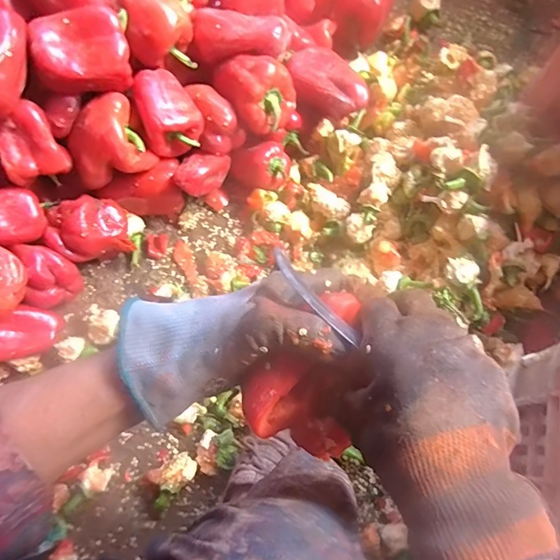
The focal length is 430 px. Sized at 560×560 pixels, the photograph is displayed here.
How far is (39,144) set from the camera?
47.6 cm

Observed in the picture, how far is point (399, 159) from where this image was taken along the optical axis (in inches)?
21.92

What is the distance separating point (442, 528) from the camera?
18.2cm

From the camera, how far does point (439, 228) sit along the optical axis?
1.704ft

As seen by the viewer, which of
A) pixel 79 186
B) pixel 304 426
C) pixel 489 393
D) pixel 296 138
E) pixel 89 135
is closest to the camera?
pixel 489 393

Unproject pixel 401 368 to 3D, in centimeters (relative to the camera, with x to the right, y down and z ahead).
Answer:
(5.9, 4.3, 20.3)

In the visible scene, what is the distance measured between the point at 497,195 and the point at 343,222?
0.607 feet

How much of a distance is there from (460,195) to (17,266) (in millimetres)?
493

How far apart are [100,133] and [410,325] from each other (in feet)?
1.36

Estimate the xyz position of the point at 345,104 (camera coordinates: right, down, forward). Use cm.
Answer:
(8.7, -22.8, 56.7)

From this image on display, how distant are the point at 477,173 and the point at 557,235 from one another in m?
0.14

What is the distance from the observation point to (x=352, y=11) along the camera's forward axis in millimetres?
606

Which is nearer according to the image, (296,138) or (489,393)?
(489,393)

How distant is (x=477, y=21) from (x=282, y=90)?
360mm

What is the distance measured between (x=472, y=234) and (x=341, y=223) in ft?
0.53

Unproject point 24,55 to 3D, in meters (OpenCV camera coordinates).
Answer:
(-0.242, -0.212, 0.431)

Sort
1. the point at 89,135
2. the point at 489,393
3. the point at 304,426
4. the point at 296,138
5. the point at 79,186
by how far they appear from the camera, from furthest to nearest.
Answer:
the point at 296,138, the point at 79,186, the point at 89,135, the point at 304,426, the point at 489,393

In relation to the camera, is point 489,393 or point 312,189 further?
point 312,189

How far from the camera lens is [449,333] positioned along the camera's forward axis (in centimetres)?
21.8

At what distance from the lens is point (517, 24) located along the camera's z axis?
0.66m

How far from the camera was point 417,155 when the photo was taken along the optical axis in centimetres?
53.7

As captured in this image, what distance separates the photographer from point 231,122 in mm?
543

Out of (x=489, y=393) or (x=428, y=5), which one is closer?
(x=489, y=393)
